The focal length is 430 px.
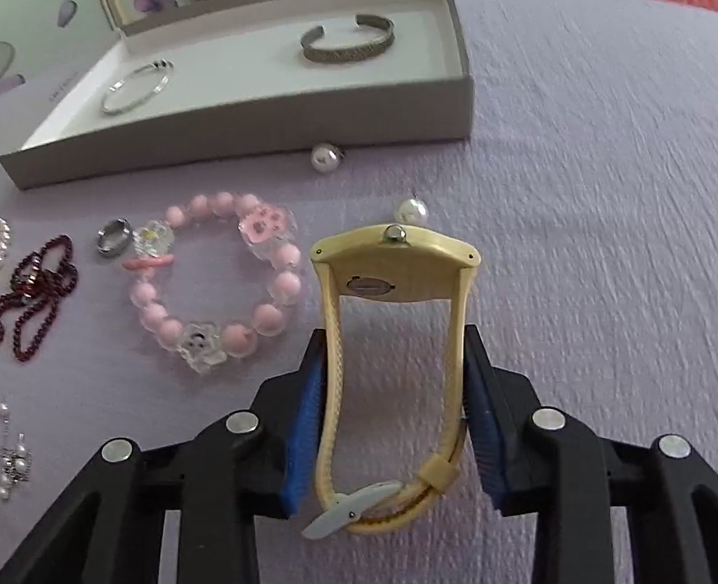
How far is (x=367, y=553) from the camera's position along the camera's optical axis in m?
0.107

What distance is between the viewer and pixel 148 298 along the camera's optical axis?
6.43 inches

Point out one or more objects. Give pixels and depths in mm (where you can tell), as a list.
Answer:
- grey cuff [348,42]: 264 mm
- dark red bead string [32,295]
- thin silver bangle [137,85]
- grey tray [257,128]: 190 mm
- yellow watch [394,268]: 113 mm
- silver ring [112,236]

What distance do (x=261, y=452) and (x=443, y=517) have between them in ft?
0.206

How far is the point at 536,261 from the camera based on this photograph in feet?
0.489

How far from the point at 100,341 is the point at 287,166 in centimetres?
12.1

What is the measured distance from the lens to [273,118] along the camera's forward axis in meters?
0.185

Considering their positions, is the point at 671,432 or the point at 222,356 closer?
the point at 671,432

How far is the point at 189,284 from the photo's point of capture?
6.70 inches

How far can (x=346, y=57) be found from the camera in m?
0.245

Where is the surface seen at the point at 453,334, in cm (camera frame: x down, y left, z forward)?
(1.1, -2.4, 10.7)

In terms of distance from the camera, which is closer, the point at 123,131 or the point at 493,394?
the point at 493,394

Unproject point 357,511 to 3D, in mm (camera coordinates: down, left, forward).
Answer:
(53, 1, 93)

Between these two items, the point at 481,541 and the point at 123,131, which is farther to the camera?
the point at 123,131

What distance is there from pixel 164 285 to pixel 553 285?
0.512 feet

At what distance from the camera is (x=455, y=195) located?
0.568 feet

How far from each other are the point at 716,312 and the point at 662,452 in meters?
0.100

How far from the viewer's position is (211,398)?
5.57 inches
